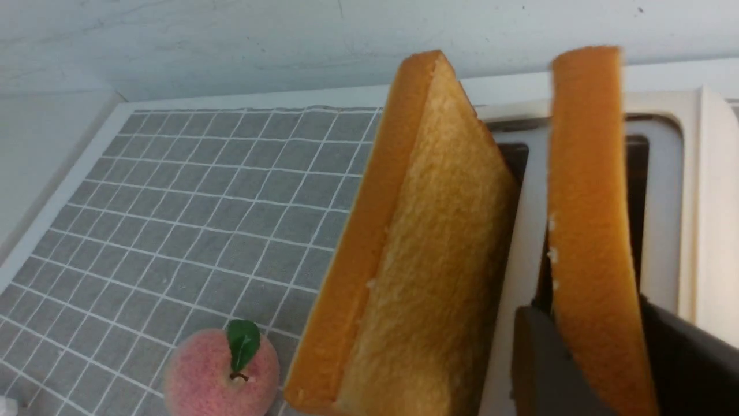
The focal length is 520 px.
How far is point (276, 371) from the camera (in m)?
0.384
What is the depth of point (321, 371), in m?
0.117
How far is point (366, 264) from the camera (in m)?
0.128
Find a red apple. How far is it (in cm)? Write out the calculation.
Location: (206, 392)
Edges: (165, 372), (279, 372)
Size in pixels = 279 − 165 = 114 px
True size ≈ 7.6 cm
Depth = focal length × true size ÷ size in pixels = 520 × 7.6 ÷ 114 = 34.7 cm
